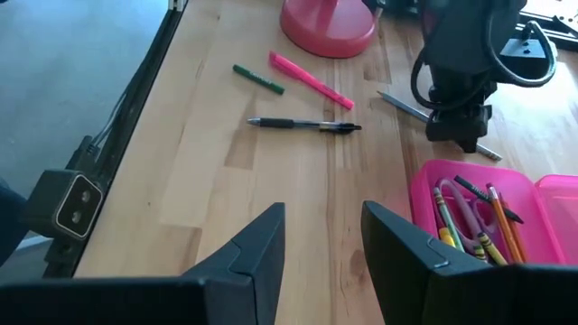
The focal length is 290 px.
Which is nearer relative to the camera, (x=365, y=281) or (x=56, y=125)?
(x=365, y=281)

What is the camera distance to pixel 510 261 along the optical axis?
0.309 meters

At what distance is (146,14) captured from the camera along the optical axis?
4.867 ft

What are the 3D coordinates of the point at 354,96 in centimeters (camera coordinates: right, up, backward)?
(8.2, 9.4, -39.9)

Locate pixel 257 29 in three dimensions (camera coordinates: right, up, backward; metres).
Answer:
(-0.053, 0.200, -0.429)

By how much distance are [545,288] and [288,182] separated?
28.4cm

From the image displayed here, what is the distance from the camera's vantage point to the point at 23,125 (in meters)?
1.088

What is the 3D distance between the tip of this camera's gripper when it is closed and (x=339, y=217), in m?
0.205

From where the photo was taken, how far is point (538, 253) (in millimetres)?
315

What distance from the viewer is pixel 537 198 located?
329 millimetres

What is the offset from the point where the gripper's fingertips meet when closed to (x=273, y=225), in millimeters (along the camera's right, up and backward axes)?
(-16, 1, 26)

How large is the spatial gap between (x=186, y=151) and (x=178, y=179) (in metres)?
0.034

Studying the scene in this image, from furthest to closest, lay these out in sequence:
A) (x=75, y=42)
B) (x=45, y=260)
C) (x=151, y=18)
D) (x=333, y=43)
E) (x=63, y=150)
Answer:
(x=151, y=18) → (x=75, y=42) → (x=63, y=150) → (x=333, y=43) → (x=45, y=260)

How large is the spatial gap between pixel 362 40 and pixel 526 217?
0.311 meters

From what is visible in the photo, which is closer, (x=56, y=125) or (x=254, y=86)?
(x=254, y=86)

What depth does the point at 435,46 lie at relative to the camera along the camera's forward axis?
9.88 inches

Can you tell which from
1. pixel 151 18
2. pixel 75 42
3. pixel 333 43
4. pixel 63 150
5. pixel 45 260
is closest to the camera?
pixel 45 260

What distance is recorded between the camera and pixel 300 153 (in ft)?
1.105

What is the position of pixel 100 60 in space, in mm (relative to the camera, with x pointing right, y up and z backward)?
(-865, 471, -1295)

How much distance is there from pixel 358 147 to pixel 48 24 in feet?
5.493

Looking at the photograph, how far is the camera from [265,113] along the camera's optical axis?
1.168ft

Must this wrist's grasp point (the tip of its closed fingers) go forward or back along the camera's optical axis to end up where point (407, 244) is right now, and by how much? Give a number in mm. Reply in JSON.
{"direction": "back", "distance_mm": 40}

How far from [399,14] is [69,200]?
1.802 feet

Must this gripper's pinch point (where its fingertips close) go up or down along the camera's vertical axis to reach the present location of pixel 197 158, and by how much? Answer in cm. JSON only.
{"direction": "up", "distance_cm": 2.6}

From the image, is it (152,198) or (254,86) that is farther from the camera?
(254,86)

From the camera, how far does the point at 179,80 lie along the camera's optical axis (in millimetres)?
355

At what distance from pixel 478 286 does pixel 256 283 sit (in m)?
0.040
